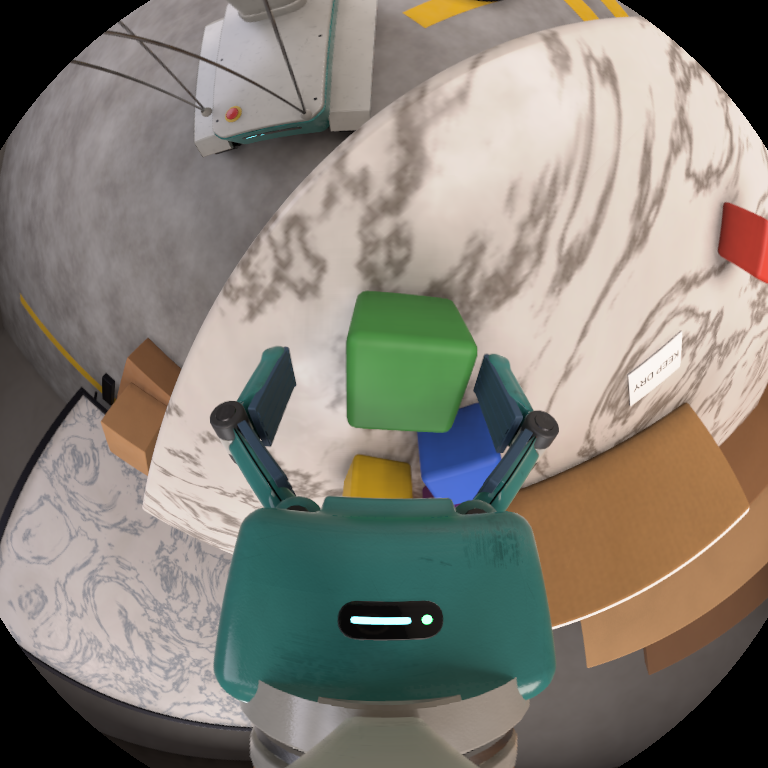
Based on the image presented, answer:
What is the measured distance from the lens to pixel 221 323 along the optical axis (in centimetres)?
16.7

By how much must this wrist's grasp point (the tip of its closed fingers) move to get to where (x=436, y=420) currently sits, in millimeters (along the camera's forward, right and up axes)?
(4, 27, -27)

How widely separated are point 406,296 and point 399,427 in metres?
0.073

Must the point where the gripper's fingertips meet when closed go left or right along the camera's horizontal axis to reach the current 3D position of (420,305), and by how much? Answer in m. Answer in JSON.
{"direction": "right", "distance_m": 0.018}

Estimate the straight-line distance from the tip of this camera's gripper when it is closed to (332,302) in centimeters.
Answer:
5.9

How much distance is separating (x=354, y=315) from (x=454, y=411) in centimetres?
7.0

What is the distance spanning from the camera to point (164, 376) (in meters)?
1.001

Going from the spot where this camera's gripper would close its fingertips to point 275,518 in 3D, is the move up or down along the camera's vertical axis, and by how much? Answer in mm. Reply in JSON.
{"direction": "down", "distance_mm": 38}

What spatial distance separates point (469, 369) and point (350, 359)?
0.054 m

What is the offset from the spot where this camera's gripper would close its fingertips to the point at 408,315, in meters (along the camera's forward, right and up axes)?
(-0.007, 0.011, 0.025)

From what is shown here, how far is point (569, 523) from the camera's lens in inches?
9.65

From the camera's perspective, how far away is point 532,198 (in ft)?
0.372

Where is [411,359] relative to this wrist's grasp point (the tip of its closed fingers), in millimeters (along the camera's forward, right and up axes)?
(-20, 11, 2)

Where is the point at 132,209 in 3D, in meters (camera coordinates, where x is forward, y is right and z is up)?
(0.584, -1.017, 0.706)

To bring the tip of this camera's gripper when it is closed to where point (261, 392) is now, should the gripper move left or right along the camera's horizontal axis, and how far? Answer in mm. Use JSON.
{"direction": "left", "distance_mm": 50}

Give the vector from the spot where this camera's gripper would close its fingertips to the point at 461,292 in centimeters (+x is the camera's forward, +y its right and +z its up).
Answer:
(1.9, 4.6, 4.8)

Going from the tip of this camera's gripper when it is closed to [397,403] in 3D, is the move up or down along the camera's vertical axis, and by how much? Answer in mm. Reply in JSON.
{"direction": "down", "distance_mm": 18}

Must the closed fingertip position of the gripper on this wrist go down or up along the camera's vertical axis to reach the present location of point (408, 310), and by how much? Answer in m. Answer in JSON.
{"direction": "up", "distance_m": 0.029}

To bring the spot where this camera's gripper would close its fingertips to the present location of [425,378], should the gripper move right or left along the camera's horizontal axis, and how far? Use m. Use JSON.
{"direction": "right", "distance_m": 0.018}

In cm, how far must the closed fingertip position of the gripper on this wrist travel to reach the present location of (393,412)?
2.3
